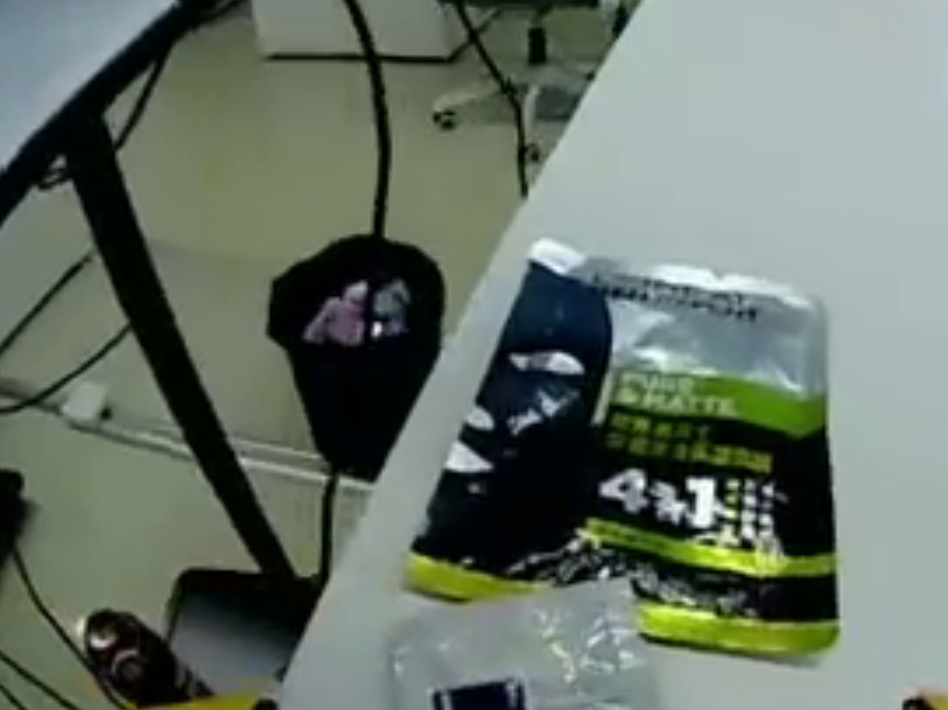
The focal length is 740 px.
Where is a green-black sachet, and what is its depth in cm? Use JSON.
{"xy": [634, 452], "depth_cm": 22.7}
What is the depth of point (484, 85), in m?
2.22
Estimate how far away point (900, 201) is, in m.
0.35
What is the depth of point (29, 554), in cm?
98.0
